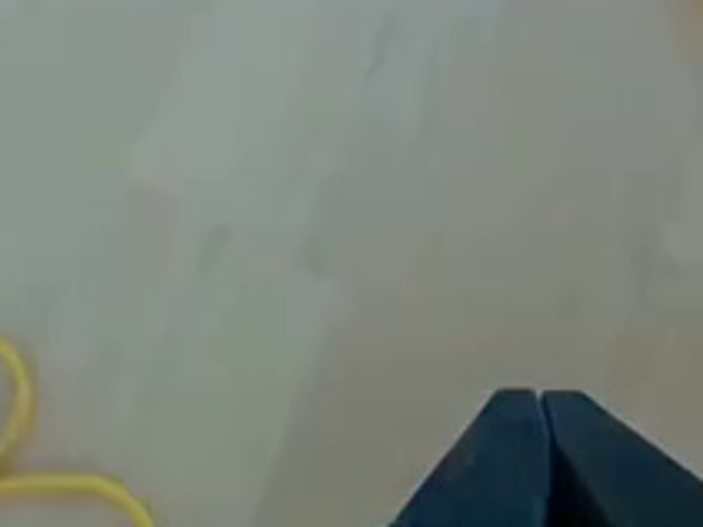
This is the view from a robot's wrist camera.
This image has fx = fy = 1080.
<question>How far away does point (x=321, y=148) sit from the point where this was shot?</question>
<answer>19.2 cm</answer>
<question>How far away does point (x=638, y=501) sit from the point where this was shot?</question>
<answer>7.9 cm</answer>
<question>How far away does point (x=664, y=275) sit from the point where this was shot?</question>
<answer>19.2 cm</answer>
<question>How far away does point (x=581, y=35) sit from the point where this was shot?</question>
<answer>19.7 cm</answer>
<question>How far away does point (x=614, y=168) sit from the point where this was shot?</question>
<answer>19.4 cm</answer>
